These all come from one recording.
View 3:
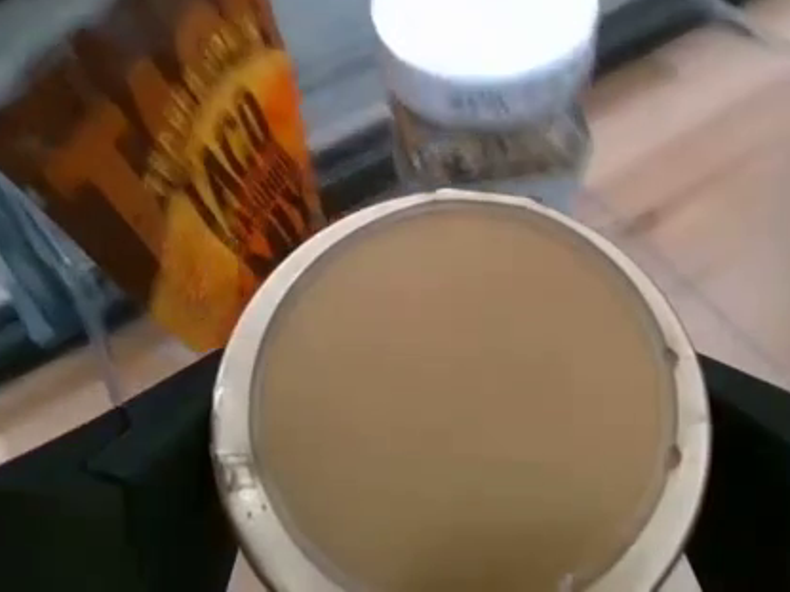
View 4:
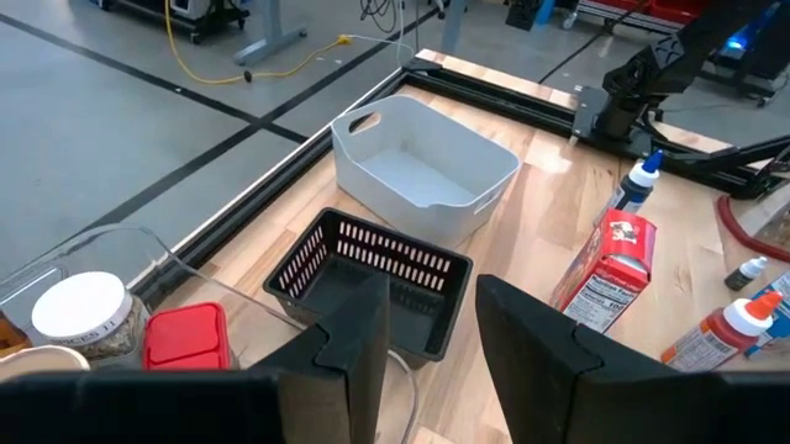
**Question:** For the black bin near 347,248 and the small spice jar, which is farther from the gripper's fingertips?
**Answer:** black bin

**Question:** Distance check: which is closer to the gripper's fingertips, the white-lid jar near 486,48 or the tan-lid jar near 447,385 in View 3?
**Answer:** tan-lid jar

